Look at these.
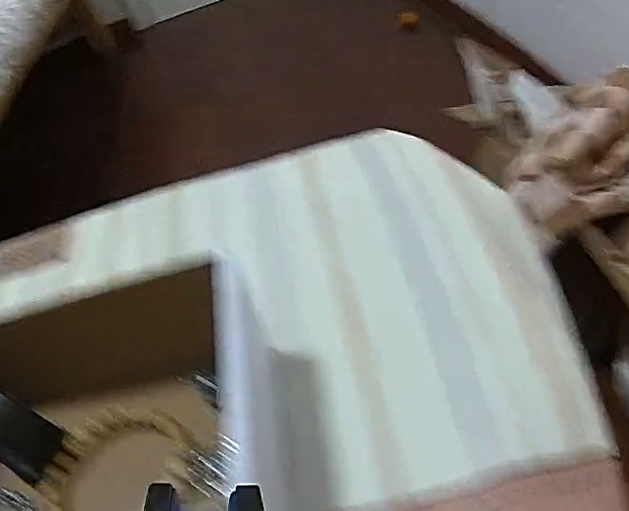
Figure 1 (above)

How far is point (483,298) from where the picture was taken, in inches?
11.3 in
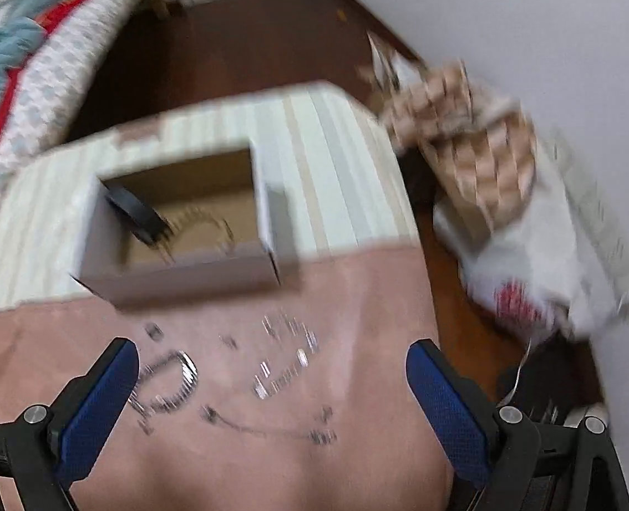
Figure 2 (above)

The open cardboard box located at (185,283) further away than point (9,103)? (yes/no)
No
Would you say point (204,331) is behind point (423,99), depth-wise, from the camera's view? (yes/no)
No
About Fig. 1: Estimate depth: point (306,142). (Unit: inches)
50.8 in
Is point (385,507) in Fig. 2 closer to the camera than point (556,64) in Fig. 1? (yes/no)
Yes
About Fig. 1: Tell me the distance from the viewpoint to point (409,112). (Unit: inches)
51.0 in
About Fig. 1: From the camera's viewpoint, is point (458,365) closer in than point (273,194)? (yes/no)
Yes
